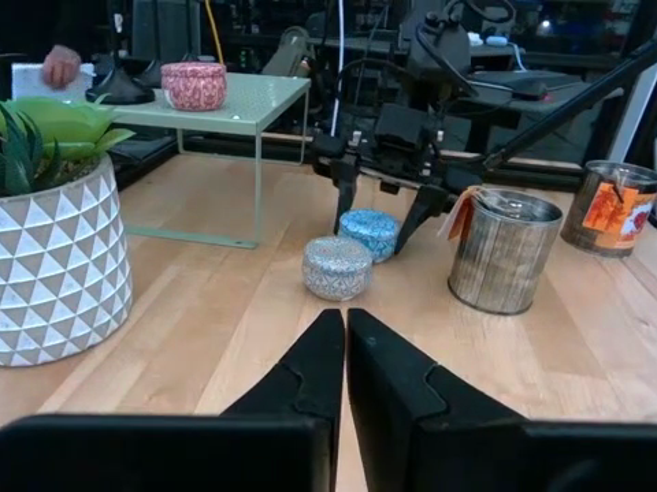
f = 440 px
Query: Do you know how wide the orange label at pixel [616, 217] is, in cm?
Result: approximately 5.8 centimeters
Query: How far does the blue patterned round candle at pixel [370, 226] sit from the orange label at pixel [616, 217], in cm?
Result: approximately 26.7 centimeters
